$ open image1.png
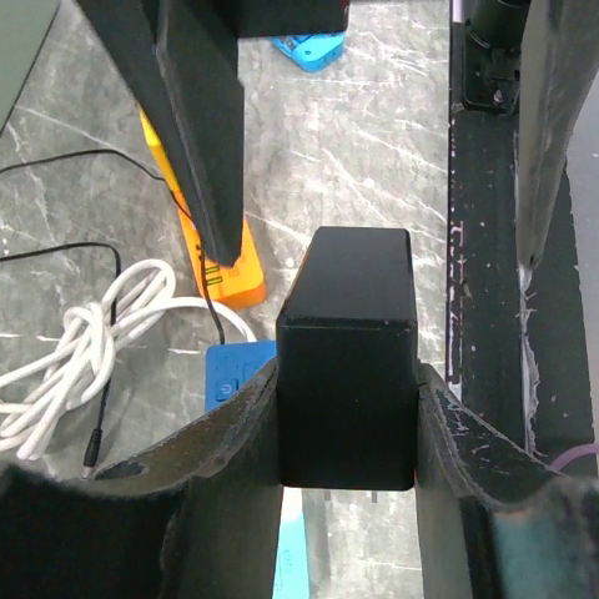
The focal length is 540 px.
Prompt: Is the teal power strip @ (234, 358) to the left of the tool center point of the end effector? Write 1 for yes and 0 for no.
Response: 1

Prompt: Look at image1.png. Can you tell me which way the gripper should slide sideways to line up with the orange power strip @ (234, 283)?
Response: left

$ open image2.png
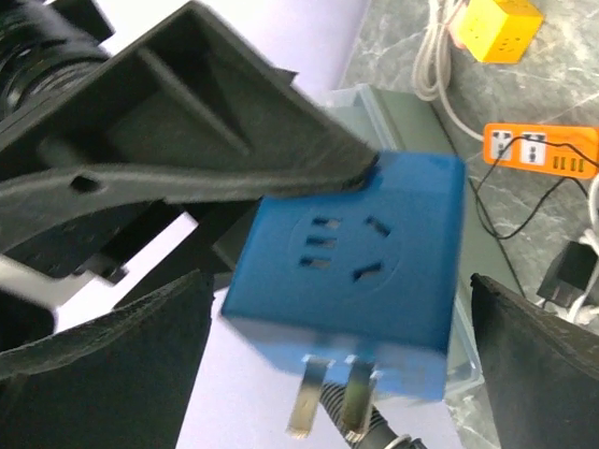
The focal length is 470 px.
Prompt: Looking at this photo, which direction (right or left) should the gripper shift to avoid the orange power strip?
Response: left

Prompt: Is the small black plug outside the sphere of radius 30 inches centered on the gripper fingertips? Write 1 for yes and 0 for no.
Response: 0

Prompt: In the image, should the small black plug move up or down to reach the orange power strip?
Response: up

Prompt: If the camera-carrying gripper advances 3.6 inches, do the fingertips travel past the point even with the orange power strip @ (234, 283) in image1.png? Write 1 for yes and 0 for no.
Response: 0

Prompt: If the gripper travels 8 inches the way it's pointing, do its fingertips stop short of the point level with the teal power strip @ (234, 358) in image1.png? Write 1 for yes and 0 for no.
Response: 0

